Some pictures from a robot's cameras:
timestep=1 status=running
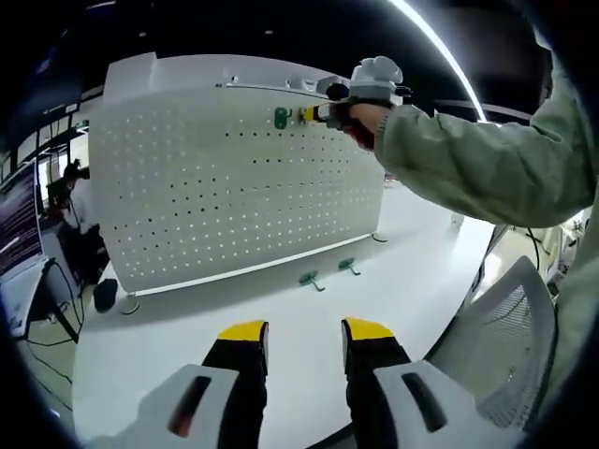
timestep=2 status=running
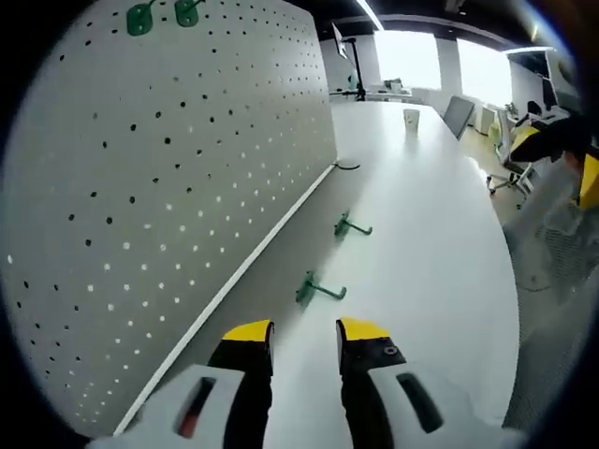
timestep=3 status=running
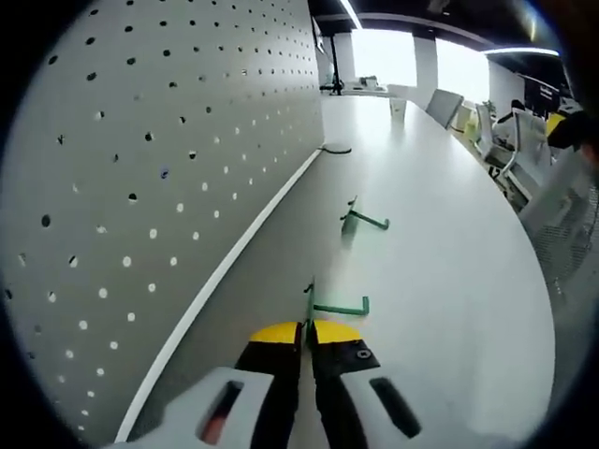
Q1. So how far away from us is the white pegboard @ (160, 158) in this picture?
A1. about 8.9 cm

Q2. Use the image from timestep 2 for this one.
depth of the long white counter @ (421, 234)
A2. about 23.1 cm

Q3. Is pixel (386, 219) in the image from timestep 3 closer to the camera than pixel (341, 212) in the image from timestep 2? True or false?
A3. true

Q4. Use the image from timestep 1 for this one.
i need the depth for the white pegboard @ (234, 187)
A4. about 33.8 cm

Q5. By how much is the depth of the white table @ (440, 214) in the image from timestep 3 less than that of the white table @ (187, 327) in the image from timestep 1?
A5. 6.6 cm

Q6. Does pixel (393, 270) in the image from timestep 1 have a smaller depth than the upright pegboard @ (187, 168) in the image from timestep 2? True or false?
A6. false

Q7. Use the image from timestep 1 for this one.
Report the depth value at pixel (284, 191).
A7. about 39.6 cm

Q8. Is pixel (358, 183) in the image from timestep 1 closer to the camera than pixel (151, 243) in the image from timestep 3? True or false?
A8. false

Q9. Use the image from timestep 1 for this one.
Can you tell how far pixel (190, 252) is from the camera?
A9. about 33.1 cm

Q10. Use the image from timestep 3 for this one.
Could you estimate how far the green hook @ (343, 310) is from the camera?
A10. about 12.7 cm

